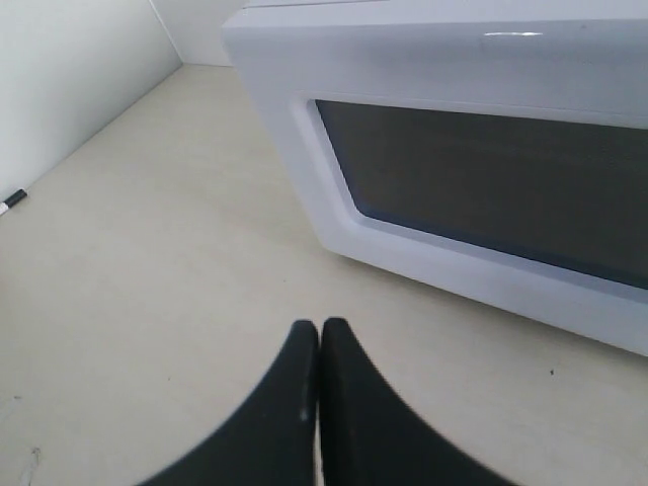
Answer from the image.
depth reading for the point at (338,410):
8.2 cm
camera range gap the point at (20,439) over the point at (624,124):
25.6 cm
depth reading for the point at (571,411):
33.5 cm
closest to lens, the point at (239,259) or the point at (324,197):
the point at (324,197)
Distance (the point at (338,410), the point at (571,411)):
31.6 cm
depth of the point at (433,450):
6.7 cm
